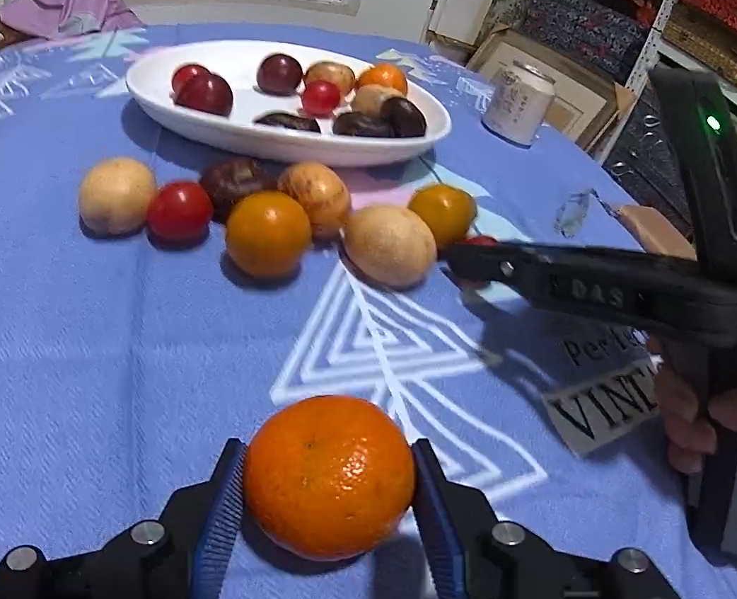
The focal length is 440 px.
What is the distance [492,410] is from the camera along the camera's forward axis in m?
0.177

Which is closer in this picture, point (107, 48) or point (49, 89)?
point (49, 89)

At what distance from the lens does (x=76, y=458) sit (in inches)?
4.31

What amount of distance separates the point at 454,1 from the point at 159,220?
5.373 feet

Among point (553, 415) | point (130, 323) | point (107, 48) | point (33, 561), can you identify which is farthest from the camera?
point (107, 48)

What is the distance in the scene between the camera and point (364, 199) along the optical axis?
0.266 metres

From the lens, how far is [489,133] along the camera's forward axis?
45.6 cm

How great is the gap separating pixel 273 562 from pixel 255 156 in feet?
0.705

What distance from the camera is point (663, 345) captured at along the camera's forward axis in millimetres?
161

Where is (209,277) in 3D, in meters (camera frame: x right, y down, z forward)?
(-0.070, -0.011, 0.185)

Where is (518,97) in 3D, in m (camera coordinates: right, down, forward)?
(0.165, -0.221, 0.419)

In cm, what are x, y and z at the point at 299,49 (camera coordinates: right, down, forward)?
(-6.5, -26.2, 39.6)

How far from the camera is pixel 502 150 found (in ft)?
1.392

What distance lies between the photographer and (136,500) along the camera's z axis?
0.107 metres

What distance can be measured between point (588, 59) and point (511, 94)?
118.4cm

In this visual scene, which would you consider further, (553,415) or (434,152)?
(434,152)

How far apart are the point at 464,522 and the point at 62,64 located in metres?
0.546

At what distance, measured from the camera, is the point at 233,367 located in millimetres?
155

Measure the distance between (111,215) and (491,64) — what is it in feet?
5.276

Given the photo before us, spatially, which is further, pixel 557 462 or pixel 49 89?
pixel 49 89

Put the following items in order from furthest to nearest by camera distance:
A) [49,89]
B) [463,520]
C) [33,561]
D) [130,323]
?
[49,89], [130,323], [463,520], [33,561]

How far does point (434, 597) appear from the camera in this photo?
0.110 meters

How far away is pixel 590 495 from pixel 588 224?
0.895ft
